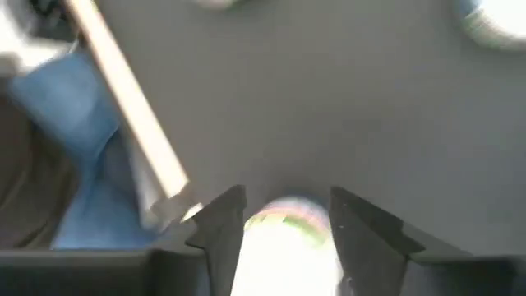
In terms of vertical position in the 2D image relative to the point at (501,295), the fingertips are further up.
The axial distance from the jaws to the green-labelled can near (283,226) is 6 cm.
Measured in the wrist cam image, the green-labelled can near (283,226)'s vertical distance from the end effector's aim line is 6 cm down.
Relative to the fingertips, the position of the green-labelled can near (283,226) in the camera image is lower.
